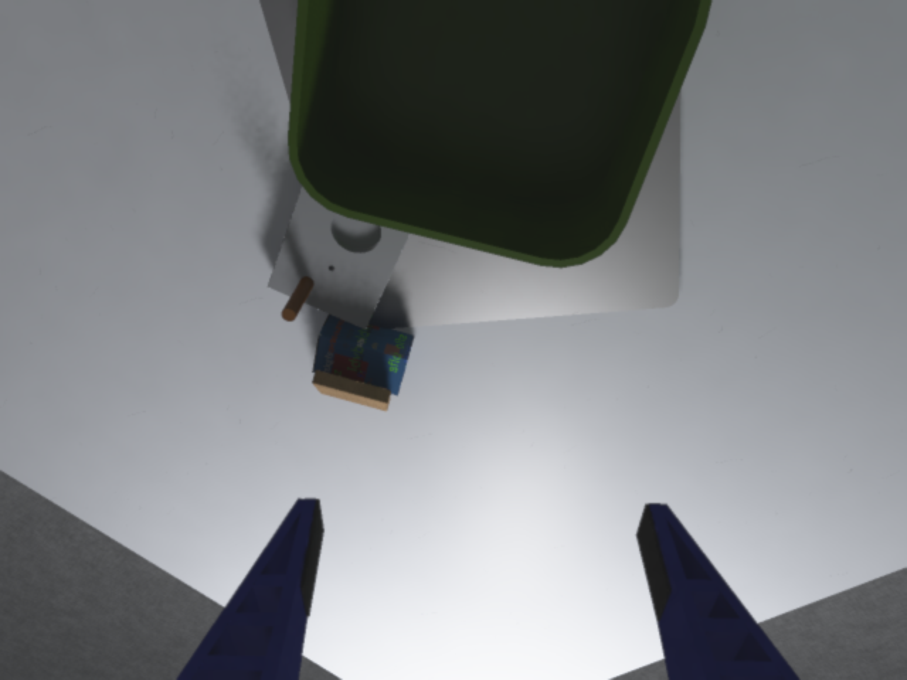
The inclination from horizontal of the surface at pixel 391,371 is 0°.
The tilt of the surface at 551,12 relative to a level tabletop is 0°.
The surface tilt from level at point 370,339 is 90°.
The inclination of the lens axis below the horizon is 54°.
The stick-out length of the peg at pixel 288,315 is 2 inches.
